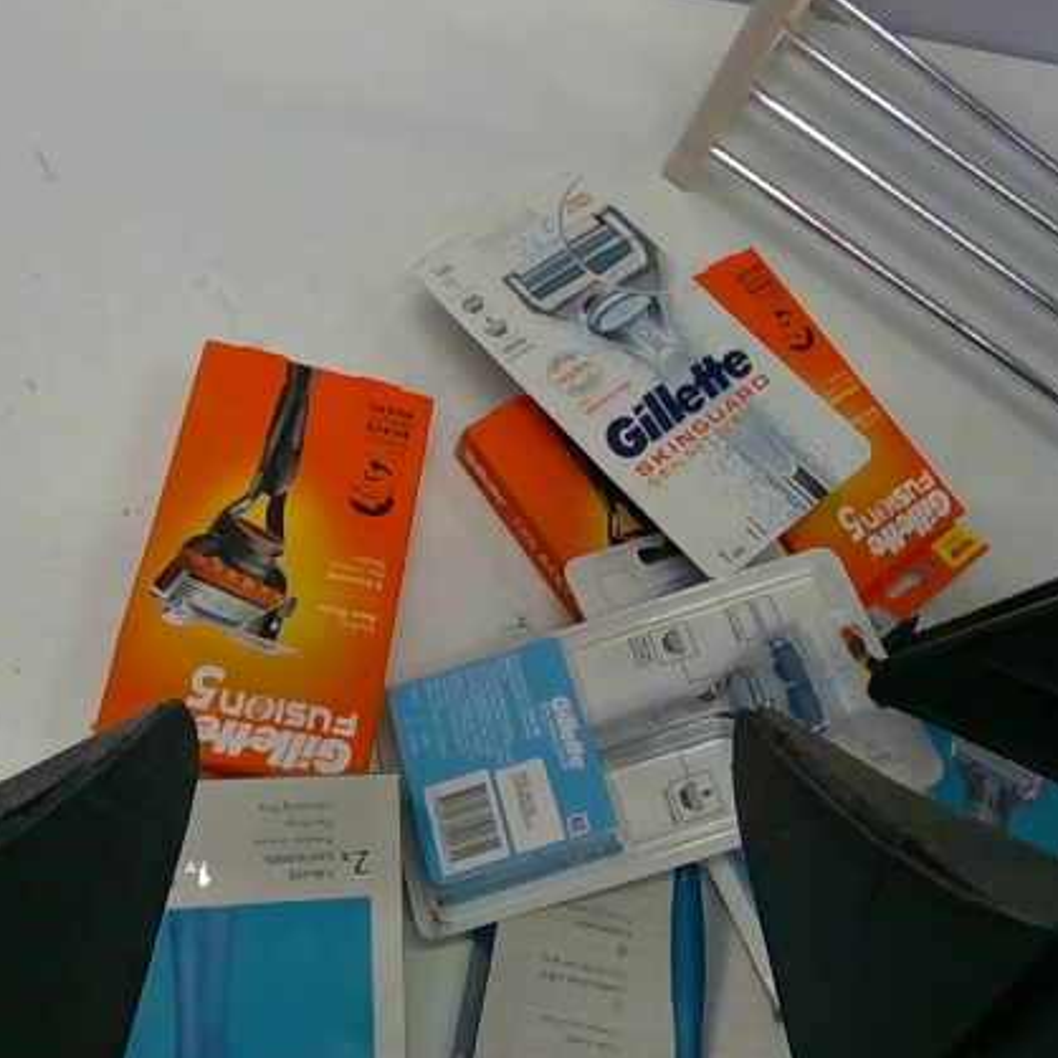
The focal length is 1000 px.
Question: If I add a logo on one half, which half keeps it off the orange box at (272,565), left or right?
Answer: right

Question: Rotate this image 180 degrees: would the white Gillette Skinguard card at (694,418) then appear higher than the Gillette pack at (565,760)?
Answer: no

